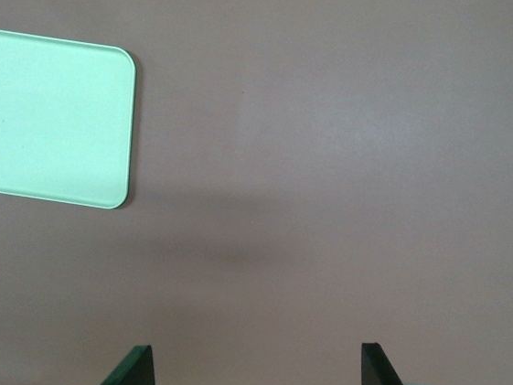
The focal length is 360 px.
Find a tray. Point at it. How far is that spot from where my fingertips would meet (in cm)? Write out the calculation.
Where the fingertips would meet: pixel (257, 348), depth ≈ 16.4 cm
Tray: pixel (60, 95), depth ≈ 58.5 cm
Ahead = object depth - fingertip depth = 58.5 - 16.4 = 42.1 cm
Right of the fingertips ≈ -35.7 cm
Down from the fingertips ≈ -26.8 cm
Total distance = √(ahead² + right² + down²) = √(42.1² + (-35.7)² + (-26.8)²) = 61.4 cm
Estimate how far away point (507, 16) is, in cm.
53.5
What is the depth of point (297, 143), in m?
0.583
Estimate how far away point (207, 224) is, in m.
0.614
